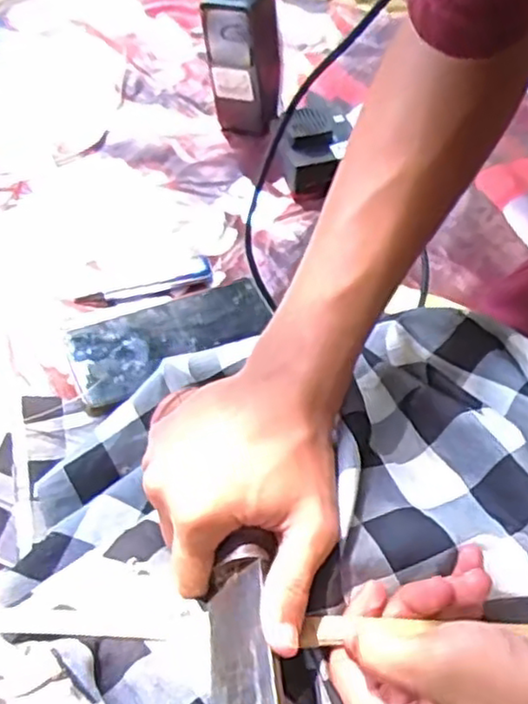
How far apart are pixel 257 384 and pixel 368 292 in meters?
0.068

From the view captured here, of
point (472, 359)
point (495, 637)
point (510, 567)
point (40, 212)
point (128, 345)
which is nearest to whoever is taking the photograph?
point (495, 637)

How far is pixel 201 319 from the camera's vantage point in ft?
1.774

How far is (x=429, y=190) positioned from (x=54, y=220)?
0.402 metres

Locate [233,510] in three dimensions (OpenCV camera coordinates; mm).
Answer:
(-14, 69, 293)

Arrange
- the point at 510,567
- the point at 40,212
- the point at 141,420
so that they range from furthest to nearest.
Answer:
the point at 40,212 → the point at 141,420 → the point at 510,567

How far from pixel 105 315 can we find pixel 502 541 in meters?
0.354

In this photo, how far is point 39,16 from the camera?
0.812 m

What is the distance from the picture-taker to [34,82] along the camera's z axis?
0.753 metres

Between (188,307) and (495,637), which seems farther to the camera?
(188,307)

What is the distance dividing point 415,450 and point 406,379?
0.039m

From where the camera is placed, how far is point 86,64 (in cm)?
76.8

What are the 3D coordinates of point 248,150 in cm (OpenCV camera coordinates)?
(-1.6, -19.9, 68.0)

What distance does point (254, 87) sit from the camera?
2.140 ft

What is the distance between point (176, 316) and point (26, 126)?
31.3 cm

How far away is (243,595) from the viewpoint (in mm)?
294

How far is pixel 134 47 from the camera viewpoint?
0.778 m

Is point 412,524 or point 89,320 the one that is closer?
point 412,524

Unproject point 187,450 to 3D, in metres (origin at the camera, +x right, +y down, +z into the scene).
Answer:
(-0.036, 0.046, 0.311)

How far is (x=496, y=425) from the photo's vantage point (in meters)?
0.332

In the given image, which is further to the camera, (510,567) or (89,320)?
(89,320)

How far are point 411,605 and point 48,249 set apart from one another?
442mm

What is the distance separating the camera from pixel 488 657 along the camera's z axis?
0.776ft
